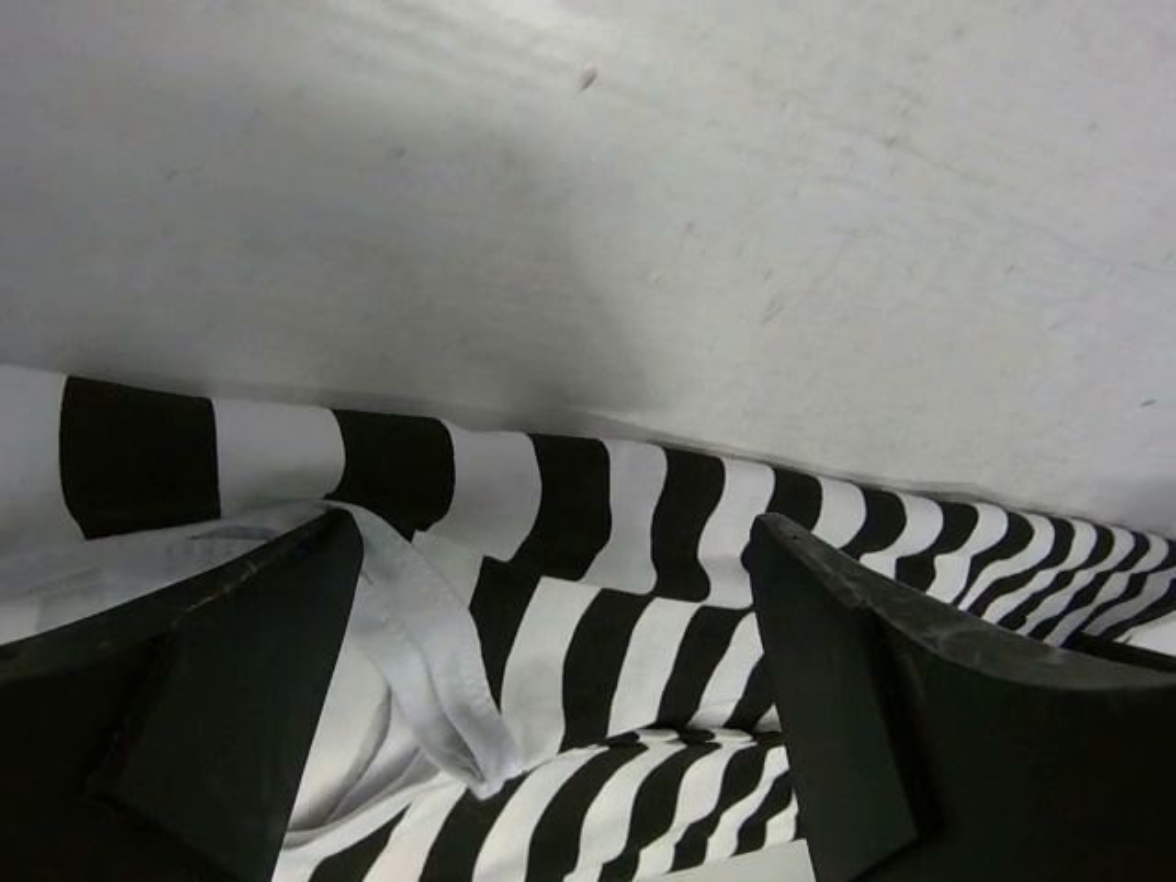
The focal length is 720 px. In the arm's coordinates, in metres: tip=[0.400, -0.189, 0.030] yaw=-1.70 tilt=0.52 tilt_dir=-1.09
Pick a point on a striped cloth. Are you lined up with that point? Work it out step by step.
Striped cloth: at (590, 552)
Where the gripper would land: (528, 498)
Error right in the image ≈ 0.015 m
Error up in the image ≈ -0.023 m
Image right, in the arm's axes = (cos(yaw), sin(yaw)) = (cos(-1.70), sin(-1.70)) = (-0.129, -0.992)
Image up, in the arm's axes = (-sin(yaw), cos(yaw)) = (0.992, -0.129)
Move = error right × image right + error up × image up = 0.015 × (-0.129, -0.992) + (-0.023) × (0.992, -0.129) = (-0.025, -0.012) m
Goal = tip + move = (0.400, -0.189) + (-0.025, -0.012) = (0.375, -0.201) m
Distance to move = √((-0.025)² + (-0.012)²) = 0.028 m
Lined up (within 0.02 m)? 0.028 ≥ 0.02, so no
